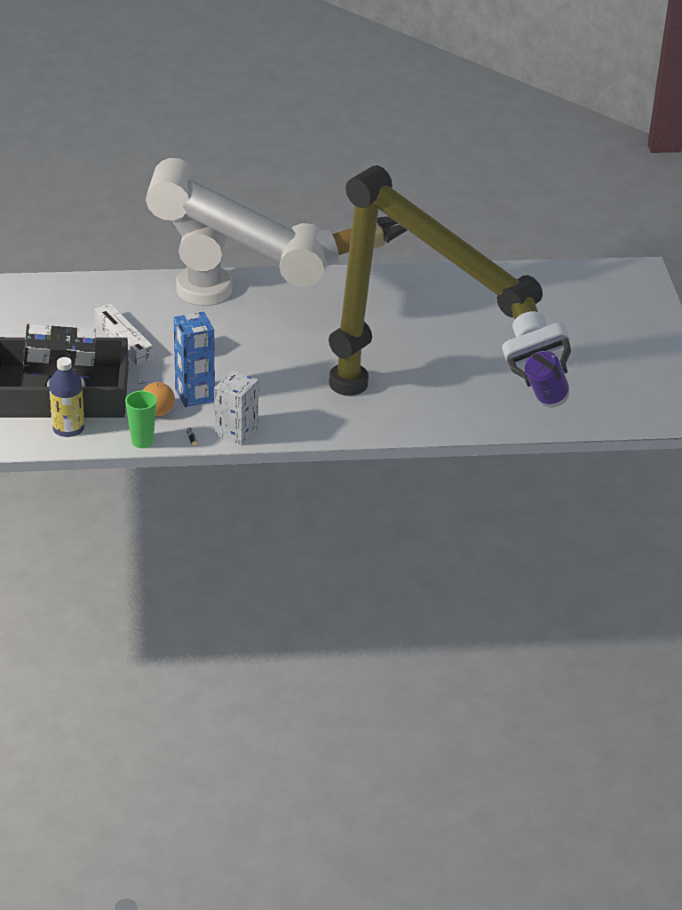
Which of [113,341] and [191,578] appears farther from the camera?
[191,578]

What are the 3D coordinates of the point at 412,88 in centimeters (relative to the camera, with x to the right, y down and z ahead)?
(24.9, -127.8, 696.6)

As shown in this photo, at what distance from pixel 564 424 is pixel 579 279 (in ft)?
1.949

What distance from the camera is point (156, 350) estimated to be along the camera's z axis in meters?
4.599

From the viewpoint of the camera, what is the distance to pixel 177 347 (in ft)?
14.394

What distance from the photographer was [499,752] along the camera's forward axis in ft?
14.776

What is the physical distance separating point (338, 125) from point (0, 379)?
2556 millimetres

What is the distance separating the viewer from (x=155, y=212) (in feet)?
15.130

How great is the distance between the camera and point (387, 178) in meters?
4.165

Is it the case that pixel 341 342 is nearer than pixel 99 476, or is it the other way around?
pixel 341 342

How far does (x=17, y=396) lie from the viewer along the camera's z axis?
434.9 cm

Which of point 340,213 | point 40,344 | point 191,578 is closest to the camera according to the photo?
point 40,344

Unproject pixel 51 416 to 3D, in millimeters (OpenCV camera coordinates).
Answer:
(-637, -85, 4386)

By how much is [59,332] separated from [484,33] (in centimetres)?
313.3

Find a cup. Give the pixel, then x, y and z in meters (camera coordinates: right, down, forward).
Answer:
[141, 418], at (-0.424, -0.078, 4.252)

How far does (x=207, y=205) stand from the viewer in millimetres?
4574

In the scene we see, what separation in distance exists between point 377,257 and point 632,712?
1992mm

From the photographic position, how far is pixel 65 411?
429.0cm

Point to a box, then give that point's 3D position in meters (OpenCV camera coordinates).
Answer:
[236,407], at (-0.223, -0.102, 4.274)
